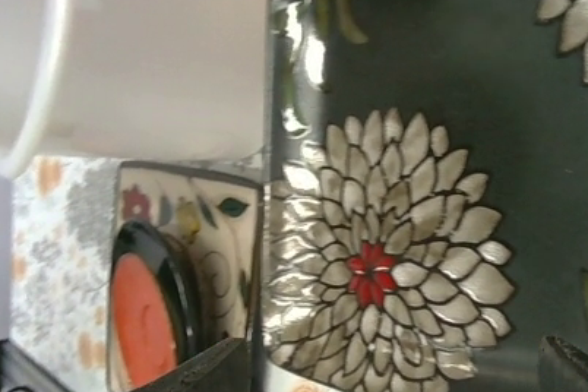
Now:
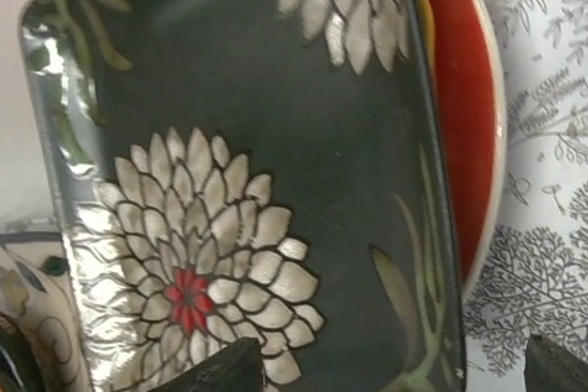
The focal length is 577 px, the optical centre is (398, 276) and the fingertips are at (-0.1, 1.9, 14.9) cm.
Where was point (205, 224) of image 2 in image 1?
[405, 207]
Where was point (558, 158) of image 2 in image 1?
out of view
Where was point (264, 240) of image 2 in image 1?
[464, 236]
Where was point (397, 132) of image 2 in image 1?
out of view
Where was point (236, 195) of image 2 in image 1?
[445, 186]
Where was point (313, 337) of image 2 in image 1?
[495, 341]
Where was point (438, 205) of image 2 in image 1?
out of view
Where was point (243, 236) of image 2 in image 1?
[443, 227]
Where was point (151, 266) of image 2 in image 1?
[340, 234]
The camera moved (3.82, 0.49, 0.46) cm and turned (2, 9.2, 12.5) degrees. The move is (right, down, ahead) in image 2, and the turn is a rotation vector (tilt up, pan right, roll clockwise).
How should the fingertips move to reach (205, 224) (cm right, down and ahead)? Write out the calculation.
Same point in image 1: (405, 207)
Lens distortion: small
Without the rotation = (405, 207) rotated by (-2, -9.2, -12.5) degrees = (299, 237)
Shift in x = 299 - 205 = 94 px
Pixels from centre = 299 - 398 = -99 px
Depth = (focal length * move right - pixels from centre * move ahead) / shift = (577 * 3.82 - (-99) * 0.46) / 94 = (2204.14 - (-45.54)) / 94 = 2249.68 / 94 = 23.9 cm
Right of the camera = (x - centre x) * depth / focal length = (205 - 398) * 23.9 / 577 = -8.0 cm
Down from the camera = (y - centre y) * depth / focal length = (224 - 276) * 23.9 / 577 = -2.2 cm
From the fingertips = (right, down, depth) - fingertips = (-8.0, -2.2, 23.9) - (-0.1, 1.9, 14.9) = (-7.9, -4.1, 9.0) cm
Between the fingers? no
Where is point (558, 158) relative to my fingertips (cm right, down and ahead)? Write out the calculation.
Same point in image 1: out of view, so can't triangulate
Depth: about 20.3 cm
Right of the camera = (x - centre x) * depth / focal length = (558 - 398) * 20.3 / 577 = 5.6 cm
Down from the camera = (y - centre y) * depth / focal length = (158 - 276) * 20.3 / 577 = -4.2 cm
From the fingertips = (right, down, depth) - fingertips = (5.6, -4.2, 20.3) - (-0.1, 1.9, 14.9) = (5.7, -6.1, 5.4) cm
Between the fingers? no
